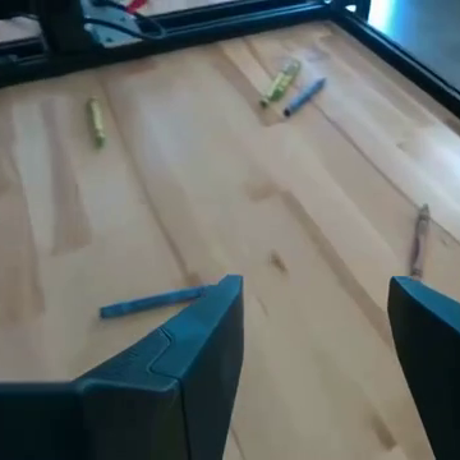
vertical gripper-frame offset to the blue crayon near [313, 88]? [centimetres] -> up 3.9
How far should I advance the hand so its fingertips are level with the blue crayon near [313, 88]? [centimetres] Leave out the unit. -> 42.2
